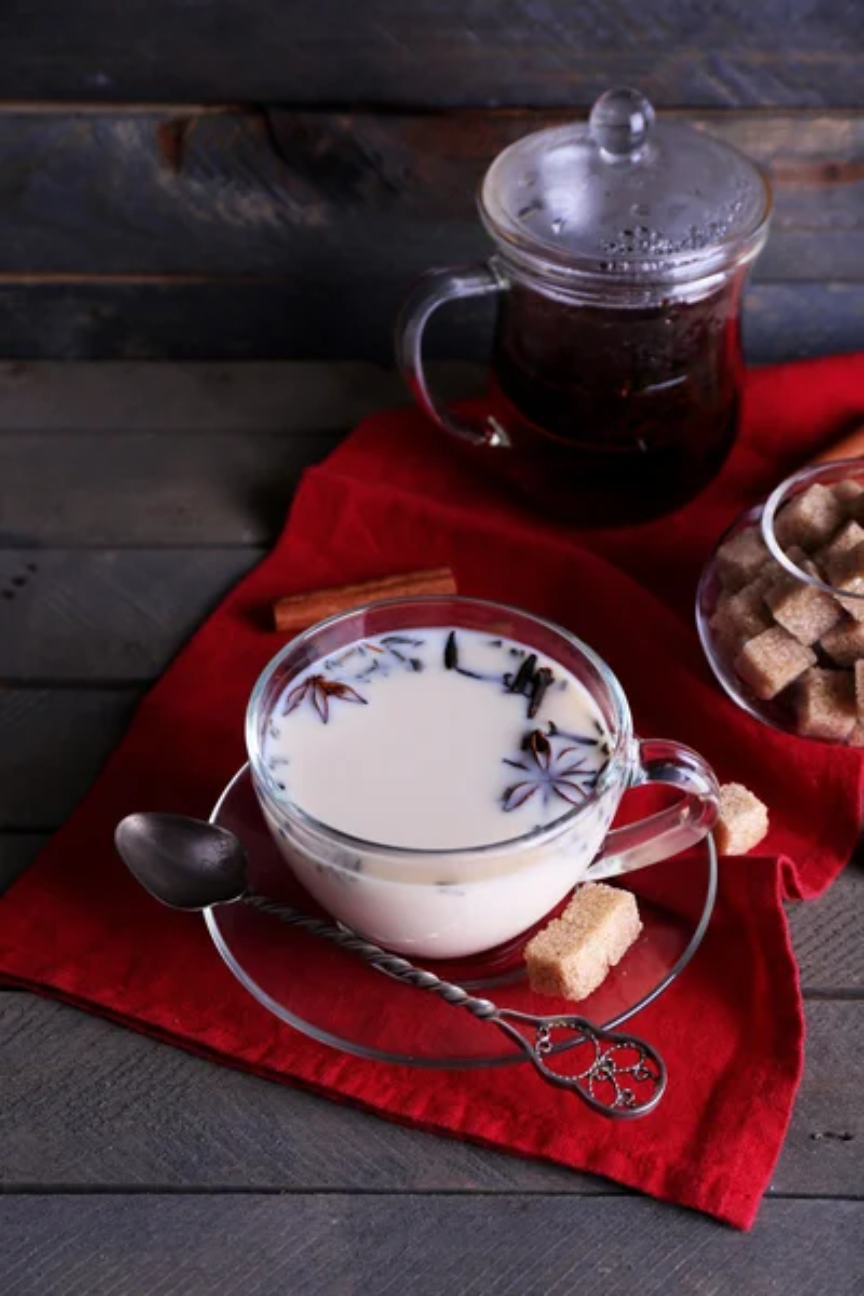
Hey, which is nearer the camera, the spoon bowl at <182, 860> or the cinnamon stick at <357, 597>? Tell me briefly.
Looks like the spoon bowl.

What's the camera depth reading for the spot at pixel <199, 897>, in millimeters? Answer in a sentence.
The camera is 681 mm from the spot at pixel <199, 897>.

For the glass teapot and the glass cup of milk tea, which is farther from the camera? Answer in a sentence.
I'd go with the glass teapot.

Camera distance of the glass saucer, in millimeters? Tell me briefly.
Looks like 654 mm.

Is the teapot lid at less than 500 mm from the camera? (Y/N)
N

